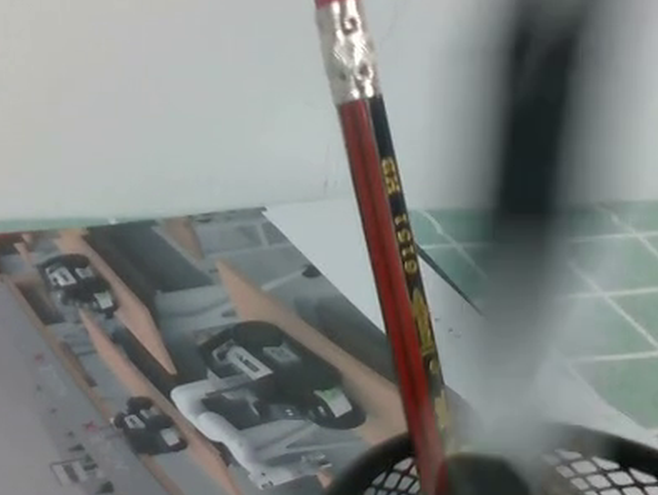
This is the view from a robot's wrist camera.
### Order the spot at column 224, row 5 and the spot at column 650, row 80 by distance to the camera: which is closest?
Closer: the spot at column 224, row 5

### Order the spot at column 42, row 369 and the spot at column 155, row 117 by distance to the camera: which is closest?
Closer: the spot at column 42, row 369

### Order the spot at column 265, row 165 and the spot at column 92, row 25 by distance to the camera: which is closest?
Closer: the spot at column 92, row 25

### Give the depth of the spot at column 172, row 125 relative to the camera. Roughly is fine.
Roughly 436 mm.

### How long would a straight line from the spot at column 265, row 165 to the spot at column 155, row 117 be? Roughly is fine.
Straight line: 61 mm.

